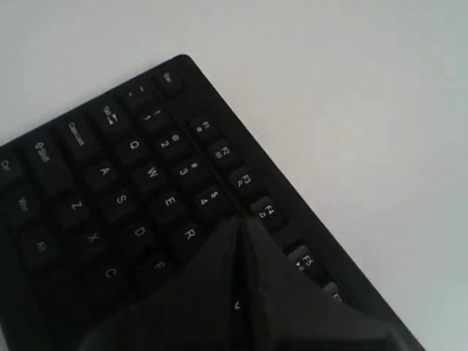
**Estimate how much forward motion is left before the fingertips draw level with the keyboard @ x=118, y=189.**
The keyboard @ x=118, y=189: 0.062m.

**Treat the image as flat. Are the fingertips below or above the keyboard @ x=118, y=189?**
In the image, the fingertips are below the keyboard @ x=118, y=189.

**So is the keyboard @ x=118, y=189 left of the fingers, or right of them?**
The answer is left.

